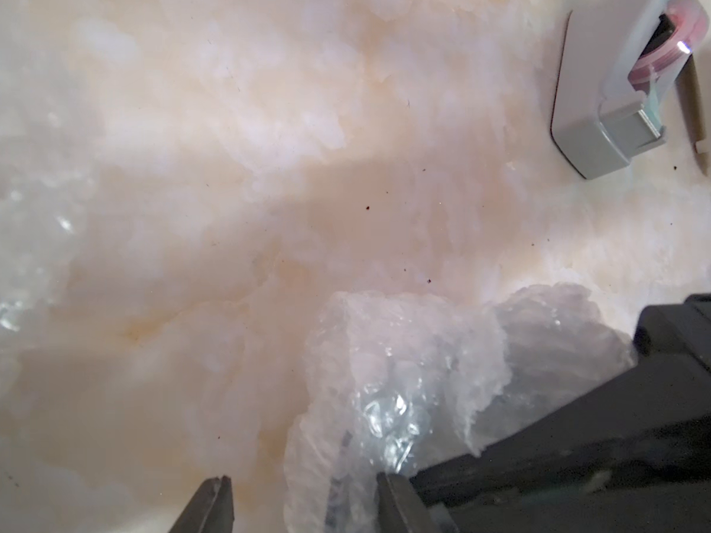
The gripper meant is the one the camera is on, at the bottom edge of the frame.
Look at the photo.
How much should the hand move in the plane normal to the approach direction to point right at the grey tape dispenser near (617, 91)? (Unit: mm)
184 millimetres right; 77 millimetres up
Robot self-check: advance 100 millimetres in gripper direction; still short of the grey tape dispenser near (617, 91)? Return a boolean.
true
